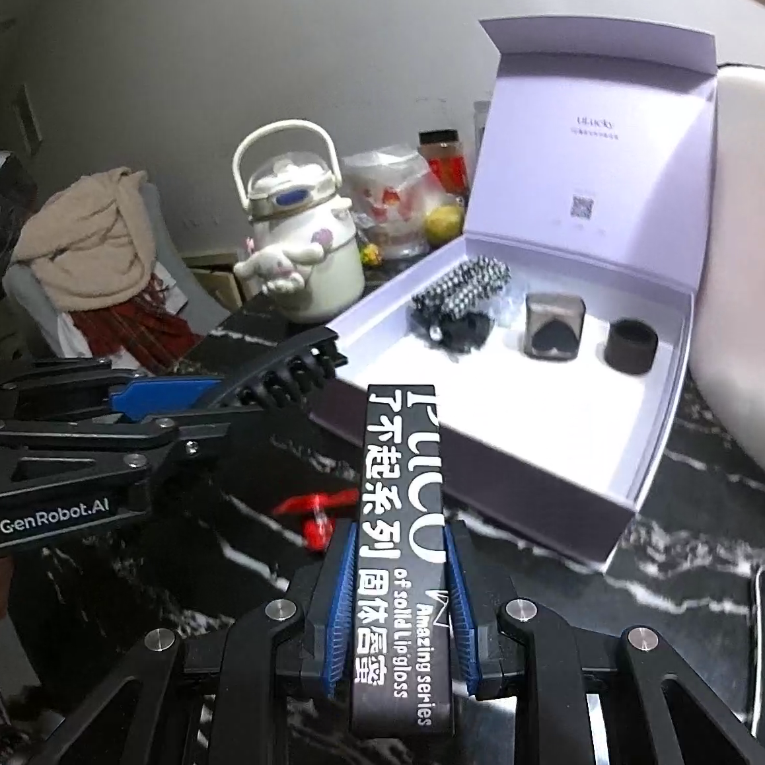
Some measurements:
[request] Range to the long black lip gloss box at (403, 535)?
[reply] ~109 millimeters
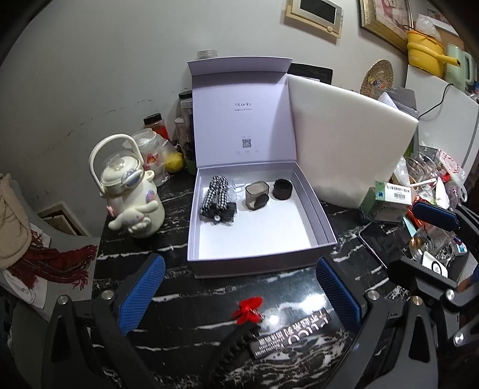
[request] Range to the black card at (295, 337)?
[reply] ~184 millimeters
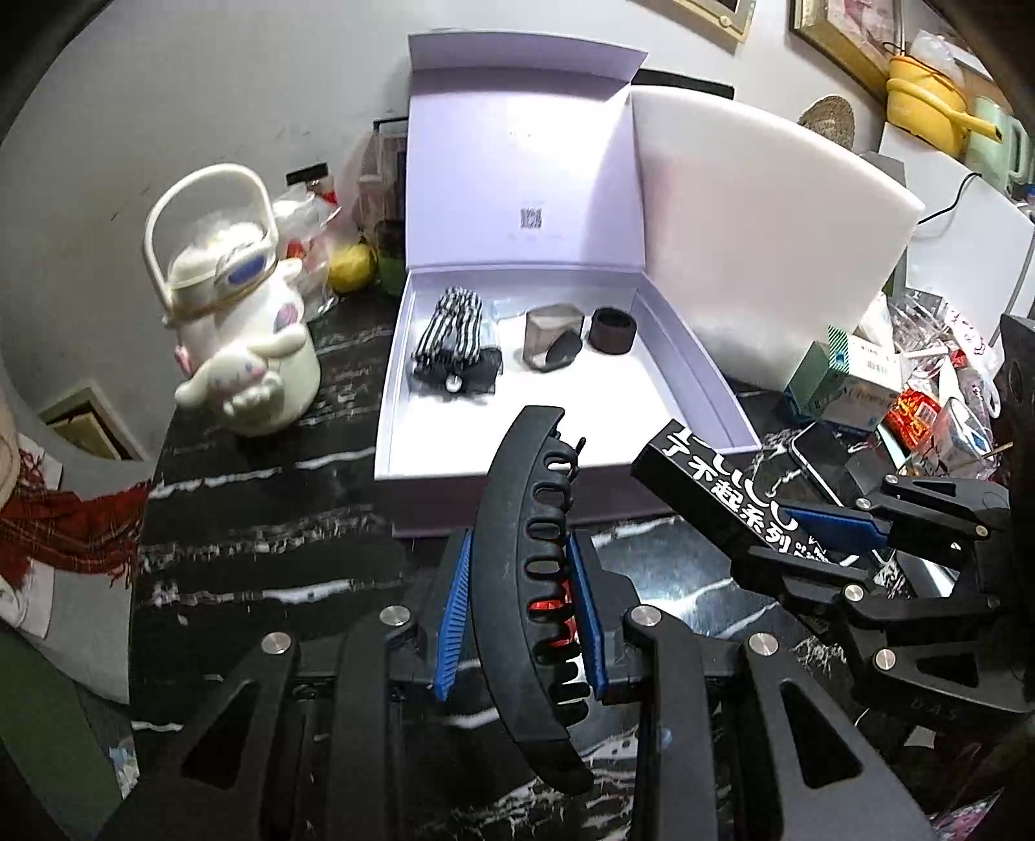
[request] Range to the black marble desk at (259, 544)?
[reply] ~210 millimeters
